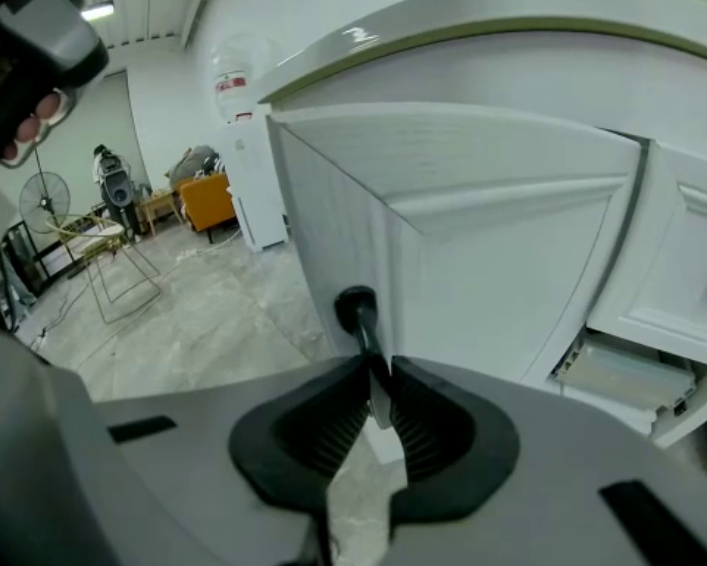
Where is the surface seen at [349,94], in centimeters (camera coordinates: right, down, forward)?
(-1.5, -28.0, 26.6)

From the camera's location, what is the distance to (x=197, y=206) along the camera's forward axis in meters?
1.599

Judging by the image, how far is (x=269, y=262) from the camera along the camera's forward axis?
1.355 meters

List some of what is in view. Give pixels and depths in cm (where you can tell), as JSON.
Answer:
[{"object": "cabinet door", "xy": [500, 252]}, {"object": "black door handle", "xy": [357, 321], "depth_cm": 11.2}]

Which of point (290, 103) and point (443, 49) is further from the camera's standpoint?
point (290, 103)

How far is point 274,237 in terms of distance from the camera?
151.0 centimetres

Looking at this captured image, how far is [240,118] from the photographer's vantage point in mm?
1084

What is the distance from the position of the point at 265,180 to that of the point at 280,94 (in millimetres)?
1093

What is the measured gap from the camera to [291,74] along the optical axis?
276mm

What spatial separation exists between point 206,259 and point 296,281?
928 millimetres

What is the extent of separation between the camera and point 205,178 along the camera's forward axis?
1.549 metres

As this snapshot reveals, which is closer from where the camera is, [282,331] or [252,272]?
[282,331]

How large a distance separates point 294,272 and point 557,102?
121.8cm

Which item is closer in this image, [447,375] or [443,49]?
[447,375]

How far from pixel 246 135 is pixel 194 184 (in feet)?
2.444

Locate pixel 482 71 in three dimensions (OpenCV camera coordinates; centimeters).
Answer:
(12.5, -21.0, 13.9)

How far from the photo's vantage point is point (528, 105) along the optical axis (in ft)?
0.429

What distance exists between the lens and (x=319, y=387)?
0.272 ft
